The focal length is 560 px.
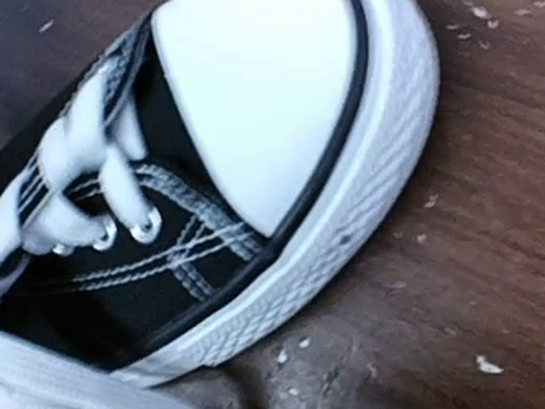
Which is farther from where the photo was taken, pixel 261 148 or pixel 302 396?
pixel 302 396

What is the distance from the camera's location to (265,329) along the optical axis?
13.0 cm

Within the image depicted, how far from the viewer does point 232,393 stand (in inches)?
5.74

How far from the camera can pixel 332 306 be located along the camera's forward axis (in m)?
0.139

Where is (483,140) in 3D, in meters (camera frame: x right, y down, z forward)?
(0.052, -0.016, 0.131)

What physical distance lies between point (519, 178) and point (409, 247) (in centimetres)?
3.2

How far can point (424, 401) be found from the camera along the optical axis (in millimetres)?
124

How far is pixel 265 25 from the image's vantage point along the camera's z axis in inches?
4.62

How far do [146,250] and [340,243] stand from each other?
4.5 cm

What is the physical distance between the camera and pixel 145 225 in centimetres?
12.8

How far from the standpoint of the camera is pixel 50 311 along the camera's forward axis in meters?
0.146

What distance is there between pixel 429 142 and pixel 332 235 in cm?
4.0

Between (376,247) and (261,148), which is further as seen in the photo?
(376,247)

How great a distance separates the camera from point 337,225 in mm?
117

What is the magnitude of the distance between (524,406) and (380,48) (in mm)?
87

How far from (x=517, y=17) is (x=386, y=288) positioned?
0.079 metres

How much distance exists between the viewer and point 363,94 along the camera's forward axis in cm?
10.9

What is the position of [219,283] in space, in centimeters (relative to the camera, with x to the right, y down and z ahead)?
(-1.2, 1.7, 12.2)

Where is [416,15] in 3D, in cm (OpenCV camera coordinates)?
(3.2, -4.2, 11.7)

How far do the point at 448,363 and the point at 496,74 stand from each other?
0.073 m
